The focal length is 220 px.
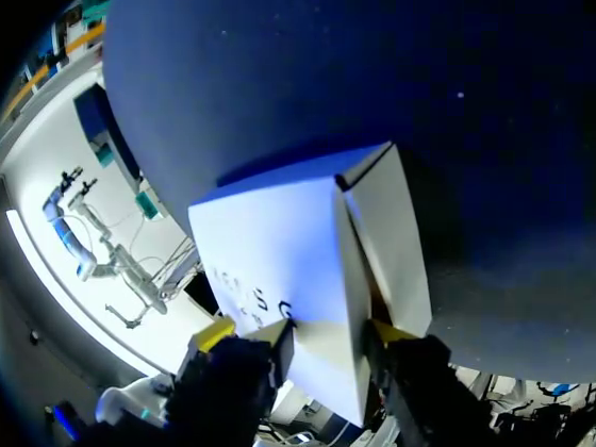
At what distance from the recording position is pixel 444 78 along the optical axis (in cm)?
4.9

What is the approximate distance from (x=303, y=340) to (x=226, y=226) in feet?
0.27

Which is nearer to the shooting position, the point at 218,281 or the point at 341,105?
the point at 341,105

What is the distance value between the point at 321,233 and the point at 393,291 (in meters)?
0.04

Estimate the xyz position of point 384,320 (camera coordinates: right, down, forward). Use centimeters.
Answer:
(4.0, 4.6, 9.2)

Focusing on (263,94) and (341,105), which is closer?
(341,105)

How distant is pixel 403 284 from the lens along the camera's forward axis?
9.2 cm

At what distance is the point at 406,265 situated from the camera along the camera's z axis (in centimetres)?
9.3

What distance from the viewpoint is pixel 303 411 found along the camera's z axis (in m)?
3.60

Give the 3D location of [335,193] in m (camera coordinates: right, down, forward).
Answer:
(0.011, -0.009, 0.067)

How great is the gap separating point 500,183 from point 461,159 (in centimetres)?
1.9

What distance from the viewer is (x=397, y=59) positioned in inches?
2.18

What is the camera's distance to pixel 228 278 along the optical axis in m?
0.17

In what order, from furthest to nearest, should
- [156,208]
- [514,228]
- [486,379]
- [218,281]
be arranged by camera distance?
[156,208]
[486,379]
[218,281]
[514,228]

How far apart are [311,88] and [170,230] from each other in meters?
3.19

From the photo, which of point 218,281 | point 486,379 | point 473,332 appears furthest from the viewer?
point 486,379

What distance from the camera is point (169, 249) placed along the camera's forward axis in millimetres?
2718

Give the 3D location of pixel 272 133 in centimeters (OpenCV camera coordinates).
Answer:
(-1.5, -5.2, 12.2)

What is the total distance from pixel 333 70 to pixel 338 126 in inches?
1.02

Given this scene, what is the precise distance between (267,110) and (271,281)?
0.302 ft

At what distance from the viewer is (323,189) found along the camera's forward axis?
70 mm

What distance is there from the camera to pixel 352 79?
72mm
